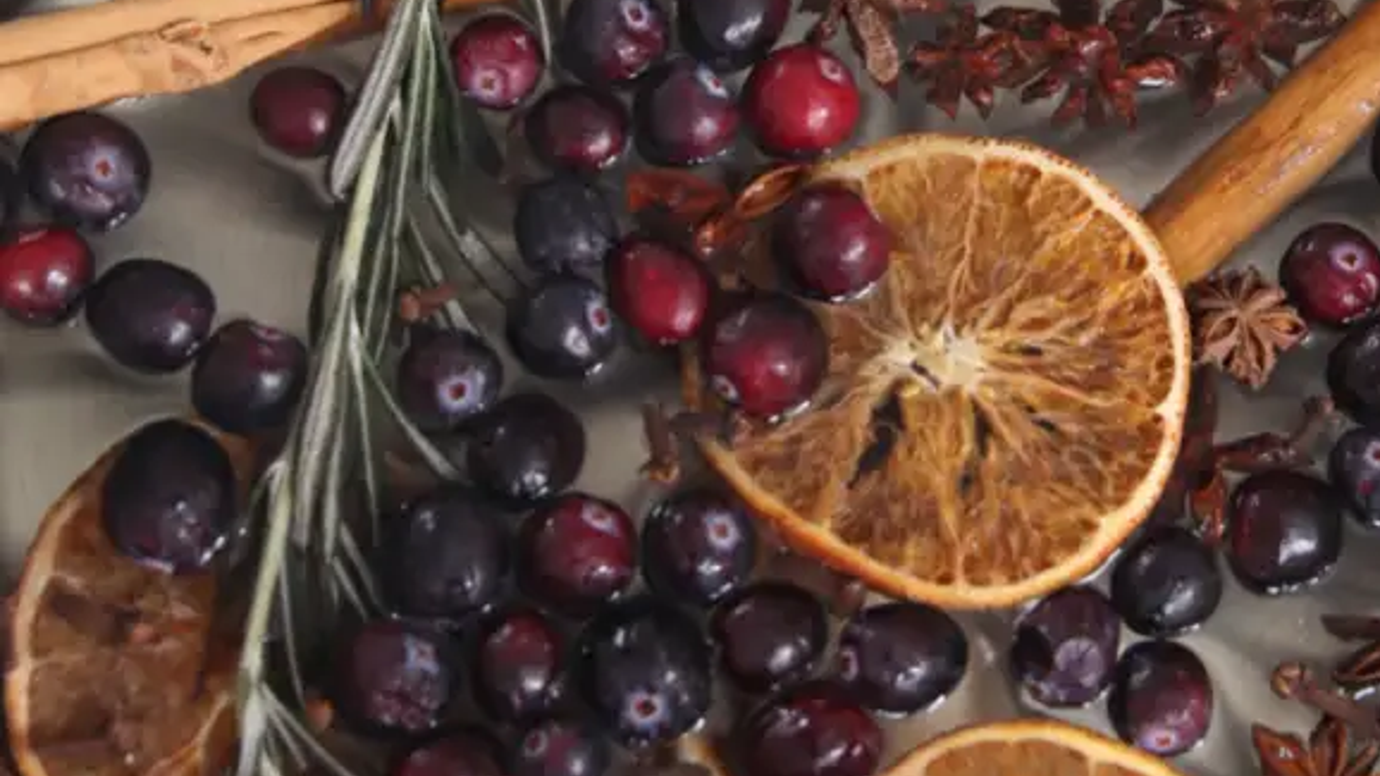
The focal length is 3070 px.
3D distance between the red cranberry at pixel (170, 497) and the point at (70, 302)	35 mm
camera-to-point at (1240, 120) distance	404 mm
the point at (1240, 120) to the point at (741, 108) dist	67 mm
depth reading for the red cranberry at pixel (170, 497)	364 mm
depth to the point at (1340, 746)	382 mm
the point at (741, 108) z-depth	391 mm
